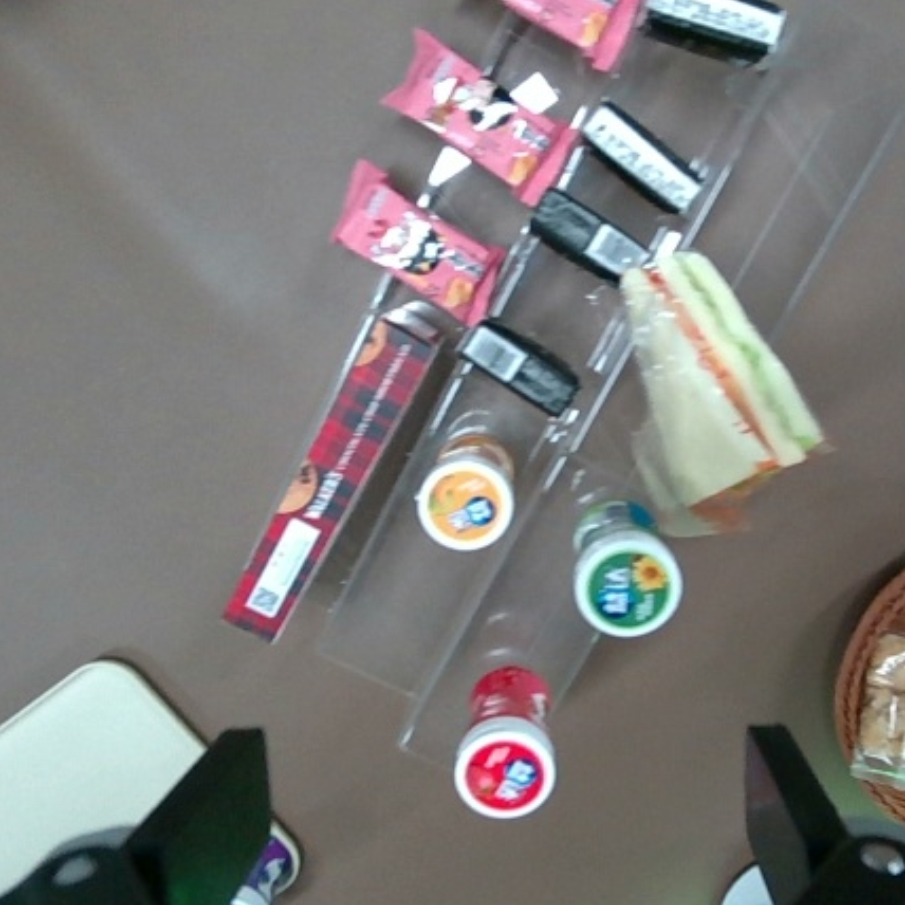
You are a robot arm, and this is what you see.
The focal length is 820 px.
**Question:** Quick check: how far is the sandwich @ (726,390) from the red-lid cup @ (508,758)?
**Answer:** The distance is about 9.2 in.

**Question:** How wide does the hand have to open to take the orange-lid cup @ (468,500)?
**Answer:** It's about 2.2 in across.

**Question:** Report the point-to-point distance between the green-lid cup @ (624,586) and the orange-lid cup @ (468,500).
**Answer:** Straight line: 4.3 in.

